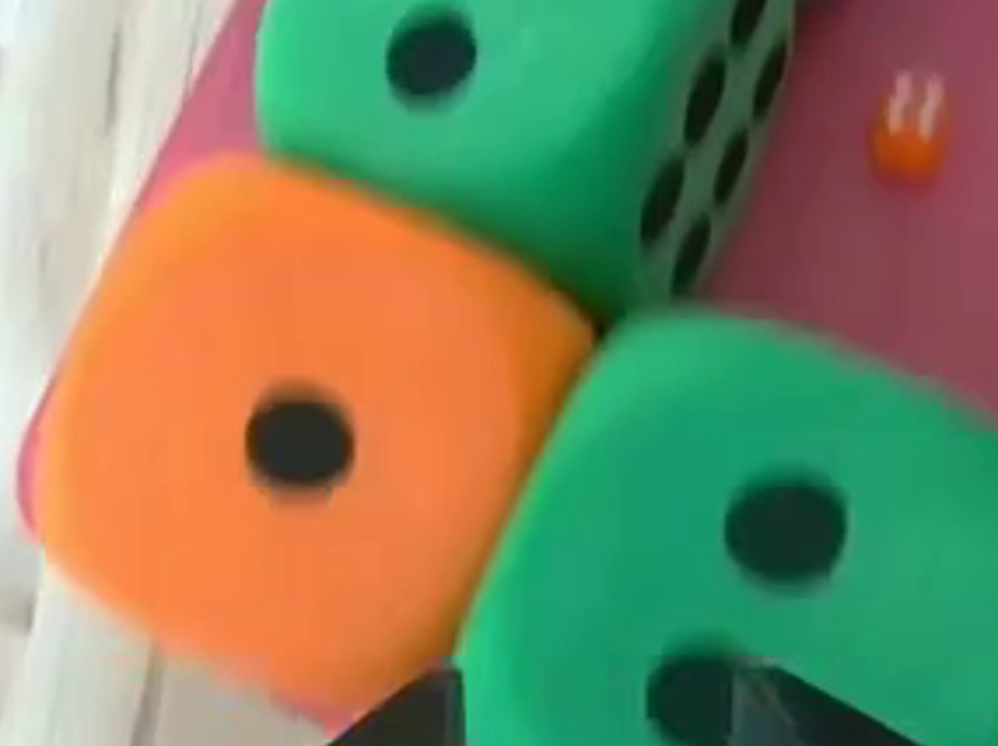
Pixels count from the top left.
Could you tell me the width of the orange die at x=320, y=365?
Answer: 0.076 m
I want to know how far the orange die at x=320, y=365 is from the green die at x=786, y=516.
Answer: 0.075 m
